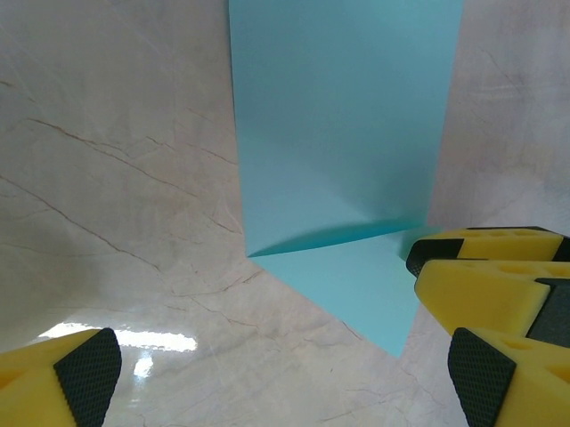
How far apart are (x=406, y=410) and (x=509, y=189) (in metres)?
0.178

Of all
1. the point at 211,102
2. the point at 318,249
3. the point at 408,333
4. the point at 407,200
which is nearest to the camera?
the point at 211,102

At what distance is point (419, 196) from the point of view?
0.191 meters

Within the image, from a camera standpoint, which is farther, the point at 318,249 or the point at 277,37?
the point at 318,249

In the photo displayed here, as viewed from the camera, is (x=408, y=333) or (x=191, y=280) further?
(x=408, y=333)

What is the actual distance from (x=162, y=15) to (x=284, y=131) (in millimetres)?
54

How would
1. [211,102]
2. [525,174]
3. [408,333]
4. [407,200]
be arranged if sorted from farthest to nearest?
[525,174], [408,333], [407,200], [211,102]

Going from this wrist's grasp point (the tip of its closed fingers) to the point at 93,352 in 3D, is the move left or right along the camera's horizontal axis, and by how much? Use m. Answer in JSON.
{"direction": "left", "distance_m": 0.045}

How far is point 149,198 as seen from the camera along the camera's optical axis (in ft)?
0.355

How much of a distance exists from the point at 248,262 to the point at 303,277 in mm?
31

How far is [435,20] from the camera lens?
6.40 inches

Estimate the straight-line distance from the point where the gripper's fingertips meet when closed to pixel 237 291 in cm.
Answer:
4.7

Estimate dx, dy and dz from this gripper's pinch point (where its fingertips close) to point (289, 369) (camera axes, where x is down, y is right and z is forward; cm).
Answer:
(3.9, 0.4, 7.3)

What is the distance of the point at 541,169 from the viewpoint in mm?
280

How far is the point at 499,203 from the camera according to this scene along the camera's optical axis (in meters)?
0.250

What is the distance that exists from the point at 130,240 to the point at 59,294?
0.96 inches

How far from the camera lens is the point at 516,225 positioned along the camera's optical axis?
280 mm

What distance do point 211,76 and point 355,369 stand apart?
0.171 meters

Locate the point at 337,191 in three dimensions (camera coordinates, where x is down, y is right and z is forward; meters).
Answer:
(-0.010, 0.026, 0.154)

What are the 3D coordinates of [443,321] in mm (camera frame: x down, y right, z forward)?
(38, 58, 122)

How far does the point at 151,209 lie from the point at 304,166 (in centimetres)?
6.1

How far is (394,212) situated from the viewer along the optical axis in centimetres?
18.2

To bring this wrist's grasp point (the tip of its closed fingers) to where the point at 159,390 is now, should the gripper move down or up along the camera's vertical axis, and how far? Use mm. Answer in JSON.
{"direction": "down", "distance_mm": 30}

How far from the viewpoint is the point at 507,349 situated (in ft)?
0.245

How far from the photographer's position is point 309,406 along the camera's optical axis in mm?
182

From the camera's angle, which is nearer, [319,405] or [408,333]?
[319,405]

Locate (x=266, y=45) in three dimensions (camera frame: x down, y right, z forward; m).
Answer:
(-0.057, -0.004, 0.118)
